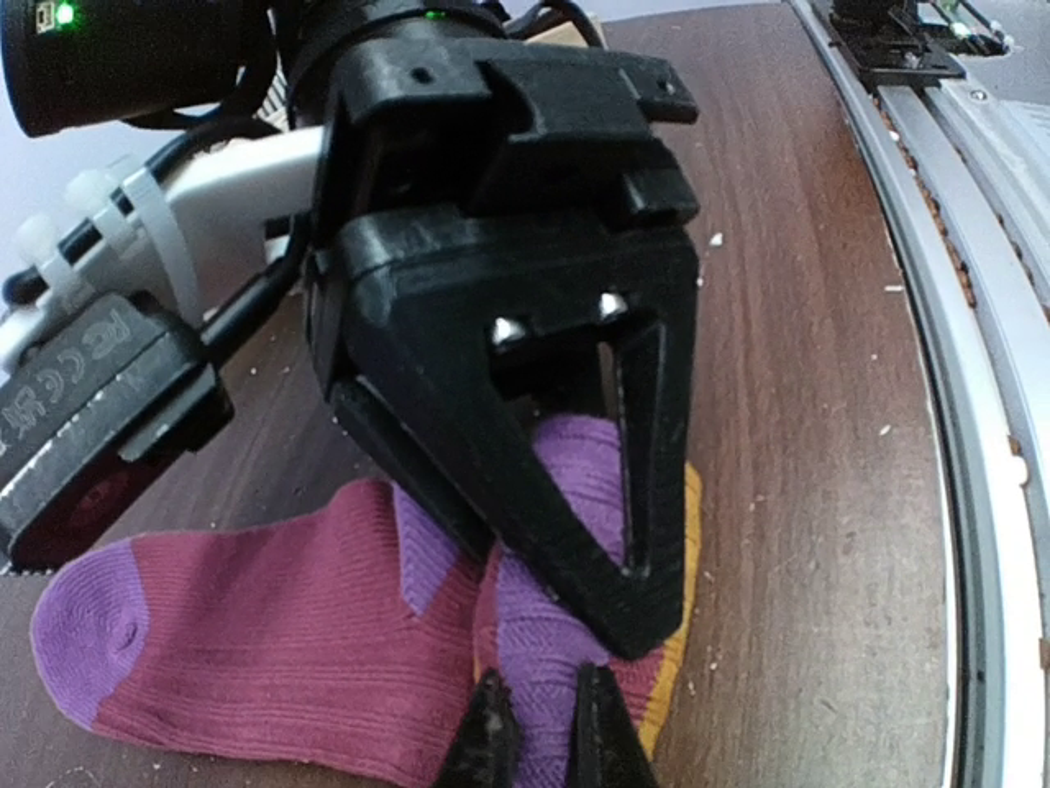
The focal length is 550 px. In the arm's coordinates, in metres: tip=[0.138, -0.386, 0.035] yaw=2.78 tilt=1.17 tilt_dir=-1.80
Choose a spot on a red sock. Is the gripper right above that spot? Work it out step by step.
Red sock: pixel (307, 639)
Where the gripper would land: (580, 713)
Offset right in the picture ≈ -0.075 m
Offset up in the picture ≈ 0.019 m
Picture right, in the arm's axes = (cos(yaw), sin(yaw)) = (cos(2.78), sin(2.78)) = (-0.935, 0.354)
Picture up, in the arm's axes = (-sin(yaw), cos(yaw)) = (-0.354, -0.935)
Move = offset right × picture right + offset up × picture up = -0.075 × (-0.935, 0.354) + 0.019 × (-0.354, -0.935) = (0.063, -0.044) m
New position = tip + move = (0.138, -0.386) + (0.063, -0.044) = (0.201, -0.430) m
Length of the move = √(0.063² + (-0.044)²) = 0.077 m
Lined up (within 0.02 m)? 0.077 ≥ 0.02, so no
